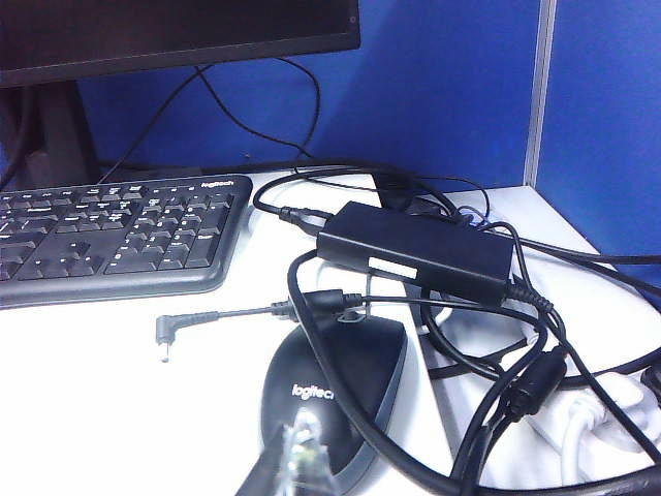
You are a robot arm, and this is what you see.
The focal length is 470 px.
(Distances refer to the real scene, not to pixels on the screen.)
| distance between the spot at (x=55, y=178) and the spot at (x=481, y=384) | 0.425 metres |
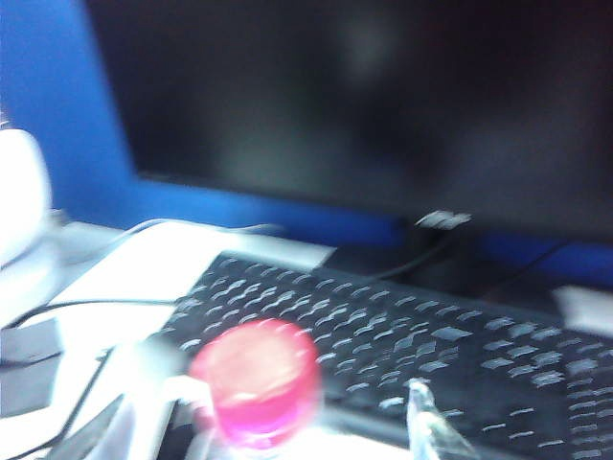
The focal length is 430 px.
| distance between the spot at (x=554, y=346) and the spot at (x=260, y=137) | 0.305 metres |
